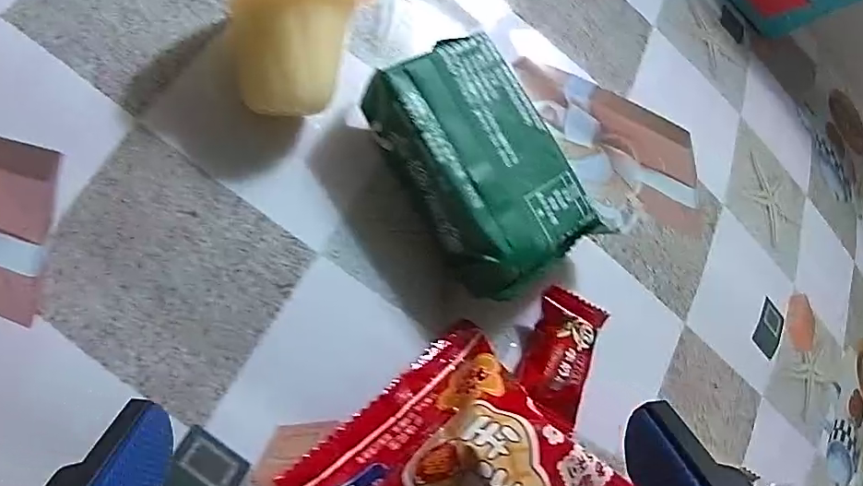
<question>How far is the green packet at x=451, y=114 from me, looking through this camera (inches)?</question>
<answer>approximately 6.2 in</answer>
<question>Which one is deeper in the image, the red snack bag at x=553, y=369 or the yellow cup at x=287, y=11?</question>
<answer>the red snack bag</answer>
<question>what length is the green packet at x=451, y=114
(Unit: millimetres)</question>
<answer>approximately 71 mm</answer>
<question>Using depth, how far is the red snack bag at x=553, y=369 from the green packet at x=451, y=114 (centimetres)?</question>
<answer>approximately 8.1 cm</answer>
